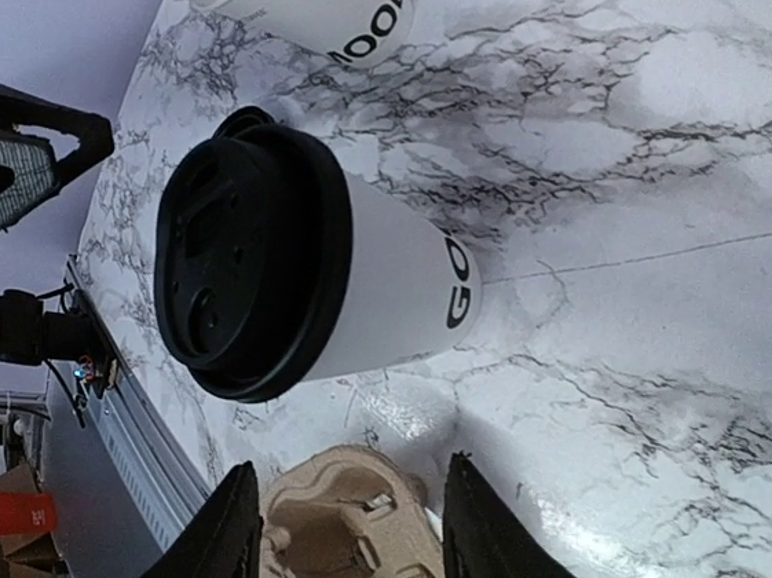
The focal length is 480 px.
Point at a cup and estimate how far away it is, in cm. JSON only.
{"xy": [296, 275], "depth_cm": 12.0}
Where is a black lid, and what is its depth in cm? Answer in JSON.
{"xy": [253, 215], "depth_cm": 12.1}
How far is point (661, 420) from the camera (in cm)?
14.2
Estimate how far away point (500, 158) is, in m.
0.21
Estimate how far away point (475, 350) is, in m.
0.20
